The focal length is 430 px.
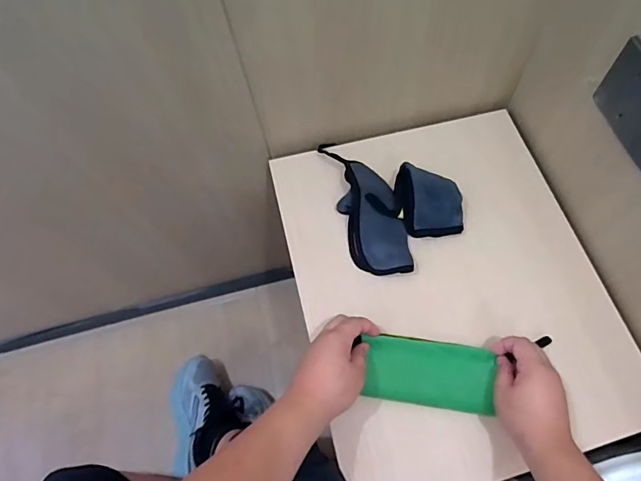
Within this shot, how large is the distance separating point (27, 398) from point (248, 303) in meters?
0.517

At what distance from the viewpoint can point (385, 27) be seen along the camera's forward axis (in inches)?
20.61

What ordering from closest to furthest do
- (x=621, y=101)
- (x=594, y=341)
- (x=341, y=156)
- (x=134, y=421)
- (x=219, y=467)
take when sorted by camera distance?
(x=219, y=467) < (x=621, y=101) < (x=594, y=341) < (x=341, y=156) < (x=134, y=421)

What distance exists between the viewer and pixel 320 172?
63.7cm

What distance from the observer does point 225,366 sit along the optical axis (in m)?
1.041

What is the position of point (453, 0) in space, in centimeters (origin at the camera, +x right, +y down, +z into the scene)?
(16.5, -29.7, 51.5)

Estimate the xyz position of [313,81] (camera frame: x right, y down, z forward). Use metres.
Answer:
(-0.007, -0.203, 0.554)

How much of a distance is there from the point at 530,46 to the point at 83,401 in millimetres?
1133

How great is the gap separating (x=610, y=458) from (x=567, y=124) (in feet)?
1.379

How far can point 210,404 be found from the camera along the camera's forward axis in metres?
0.885

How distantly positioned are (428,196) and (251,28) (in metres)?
0.299

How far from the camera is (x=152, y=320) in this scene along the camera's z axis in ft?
3.543

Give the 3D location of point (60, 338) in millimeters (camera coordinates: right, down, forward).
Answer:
(-592, 226, 1072)

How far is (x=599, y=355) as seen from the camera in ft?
1.665

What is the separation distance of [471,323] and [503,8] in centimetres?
40.6

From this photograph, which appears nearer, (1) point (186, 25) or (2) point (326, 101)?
(1) point (186, 25)

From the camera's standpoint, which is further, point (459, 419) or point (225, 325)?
point (225, 325)

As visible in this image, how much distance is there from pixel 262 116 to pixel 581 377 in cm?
53.2

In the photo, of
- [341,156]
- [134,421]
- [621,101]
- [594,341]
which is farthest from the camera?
[134,421]

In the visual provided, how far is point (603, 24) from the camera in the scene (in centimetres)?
44.3

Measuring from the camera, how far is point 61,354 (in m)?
1.065

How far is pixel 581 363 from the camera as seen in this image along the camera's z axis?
0.507 meters

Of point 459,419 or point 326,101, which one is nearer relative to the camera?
point 459,419
